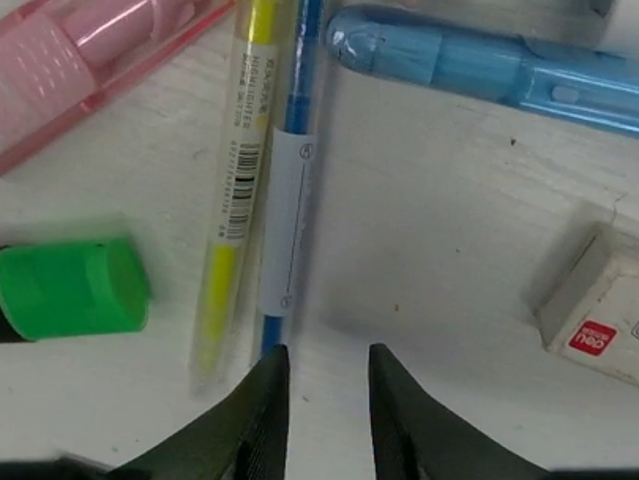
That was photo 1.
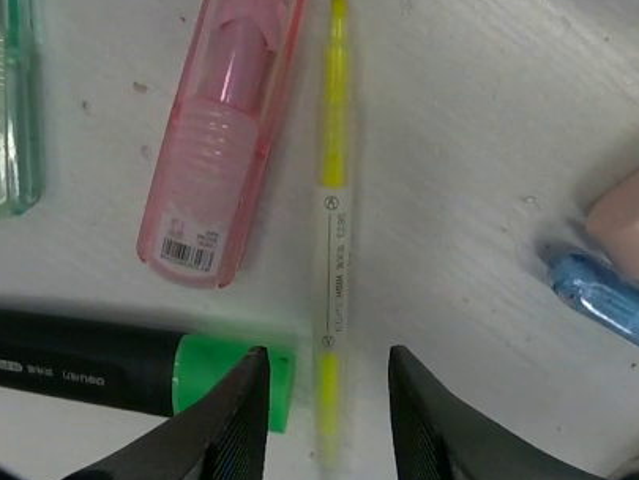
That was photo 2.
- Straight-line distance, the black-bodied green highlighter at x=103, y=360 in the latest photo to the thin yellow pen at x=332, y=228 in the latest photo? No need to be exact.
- That's roughly 7 cm.
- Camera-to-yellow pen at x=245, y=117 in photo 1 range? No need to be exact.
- The depth is 14 cm.
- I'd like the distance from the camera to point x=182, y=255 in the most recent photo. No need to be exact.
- 16 cm or so.
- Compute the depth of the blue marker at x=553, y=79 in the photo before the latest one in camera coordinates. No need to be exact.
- The depth is 11 cm.
